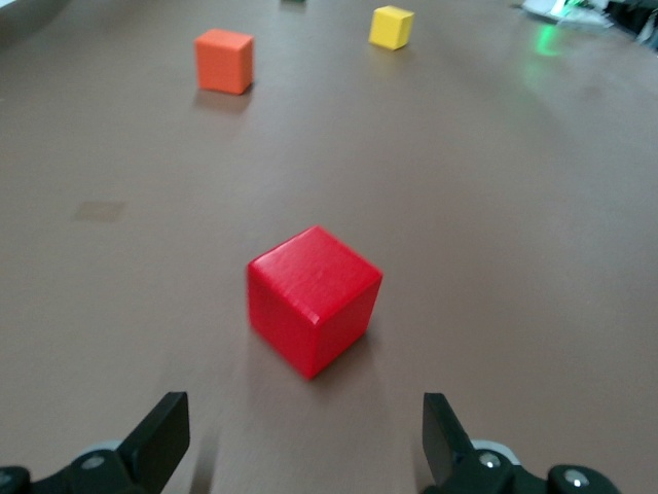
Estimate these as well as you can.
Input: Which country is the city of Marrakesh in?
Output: Marrakesh is in Morocco.
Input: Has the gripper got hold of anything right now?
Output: No, the gripper's jaws are open and aren't holding anything.
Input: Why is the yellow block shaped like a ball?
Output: It isn't a ball; the yellow block has flat faces and looks like a cube.
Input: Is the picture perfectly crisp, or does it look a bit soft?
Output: It looks a bit soft, with some slight blur across the scene.
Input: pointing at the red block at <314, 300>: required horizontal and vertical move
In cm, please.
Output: Right 0.2 cm; up 3.9 cm.
